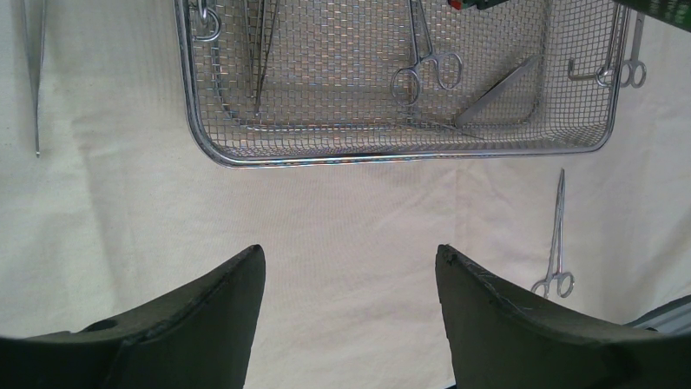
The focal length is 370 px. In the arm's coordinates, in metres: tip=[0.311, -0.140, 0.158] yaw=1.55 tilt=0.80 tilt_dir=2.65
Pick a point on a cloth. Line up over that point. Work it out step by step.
Cloth: pixel (117, 215)
Where the gripper would land: (268, 199)
Gap right in the image ~ -0.098 m
Gap up in the image ~ -0.003 m
Image right, in the arm's axes = (cos(yaw), sin(yaw)) = (cos(1.55), sin(1.55)) = (0.021, 1.000)
Image up, in the arm's axes = (-sin(yaw), cos(yaw)) = (-1.000, 0.021)
Move = gap right * image right + gap up * image up = -0.098 * (0.021, 1.000) + (-0.003) * (-1.000, 0.021) = (0.001, -0.098) m
Goal = tip + move = (0.311, -0.140) + (0.001, -0.098) = (0.312, -0.238) m
Distance to move = sqrt(0.001**2 + (-0.098)**2) = 0.098 m
Lined up before moving (within 0.02 m)? 0.098 >= 0.02, so no
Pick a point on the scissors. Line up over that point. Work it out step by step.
Scissors: pixel (559, 275)
Where the gripper would land: (268, 199)
Gap right in the image ~ 0.345 m
Gap up in the image ~ -0.120 m
Image right, in the arm's axes = (cos(yaw), sin(yaw)) = (cos(1.55), sin(1.55)) = (0.021, 1.000)
Image up, in the arm's axes = (-sin(yaw), cos(yaw)) = (-1.000, 0.021)
Move = gap right * image right + gap up * image up = 0.345 * (0.021, 1.000) + (-0.120) * (-1.000, 0.021) = (0.127, 0.342) m
Goal = tip + move = (0.311, -0.140) + (0.127, 0.342) = (0.438, 0.202) m
Distance to move = sqrt(0.127**2 + 0.342**2) = 0.365 m
Lined up before moving (within 0.02 m)? 0.365 >= 0.02, so no
